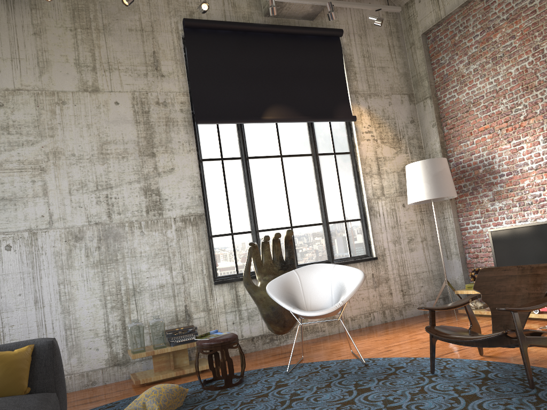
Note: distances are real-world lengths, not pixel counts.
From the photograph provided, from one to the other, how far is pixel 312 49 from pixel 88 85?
10.7 feet

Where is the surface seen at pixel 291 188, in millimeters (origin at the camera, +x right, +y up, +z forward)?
(257, 454, 6812)

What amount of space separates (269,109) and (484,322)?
13.1ft

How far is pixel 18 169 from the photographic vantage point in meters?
5.41

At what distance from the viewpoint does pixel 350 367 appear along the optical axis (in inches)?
182

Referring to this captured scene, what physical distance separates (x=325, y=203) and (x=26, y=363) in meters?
4.77

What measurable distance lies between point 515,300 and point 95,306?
4403mm

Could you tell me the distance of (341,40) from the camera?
737 centimetres

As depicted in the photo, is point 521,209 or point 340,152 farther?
point 340,152

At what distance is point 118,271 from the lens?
5.67 metres

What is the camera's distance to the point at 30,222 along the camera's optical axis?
5382 millimetres

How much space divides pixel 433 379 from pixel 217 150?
4026 mm

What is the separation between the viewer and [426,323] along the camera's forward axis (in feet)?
21.1

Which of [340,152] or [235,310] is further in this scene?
[340,152]

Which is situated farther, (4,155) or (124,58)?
(124,58)

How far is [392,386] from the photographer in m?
3.79

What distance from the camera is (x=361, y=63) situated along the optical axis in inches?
294

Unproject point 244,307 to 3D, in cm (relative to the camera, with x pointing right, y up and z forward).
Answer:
(-37, -115, 620)

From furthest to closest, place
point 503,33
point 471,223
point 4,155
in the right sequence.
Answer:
point 471,223 > point 503,33 > point 4,155

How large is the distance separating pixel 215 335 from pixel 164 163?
2.44 m

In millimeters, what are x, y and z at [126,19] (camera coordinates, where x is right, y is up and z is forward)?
(-1902, 2597, 6119)

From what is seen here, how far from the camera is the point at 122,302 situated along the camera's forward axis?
18.5ft

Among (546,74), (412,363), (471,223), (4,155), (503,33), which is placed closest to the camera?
(412,363)
